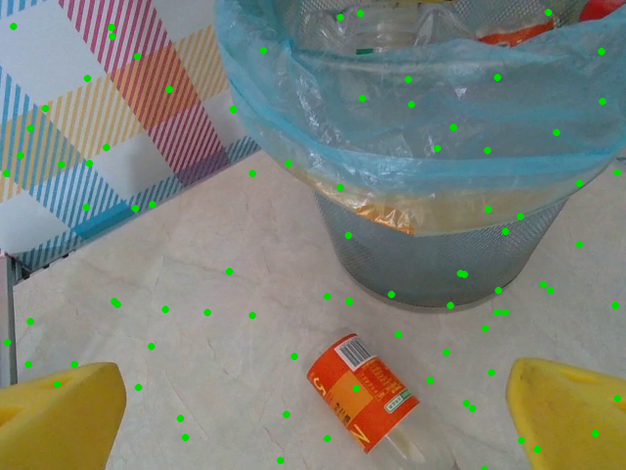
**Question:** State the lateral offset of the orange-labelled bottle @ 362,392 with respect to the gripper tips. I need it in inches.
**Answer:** right: 1.5 inches

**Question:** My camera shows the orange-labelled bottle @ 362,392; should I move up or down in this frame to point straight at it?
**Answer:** down

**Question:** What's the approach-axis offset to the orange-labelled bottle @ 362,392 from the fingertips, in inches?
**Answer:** about 5.7 inches

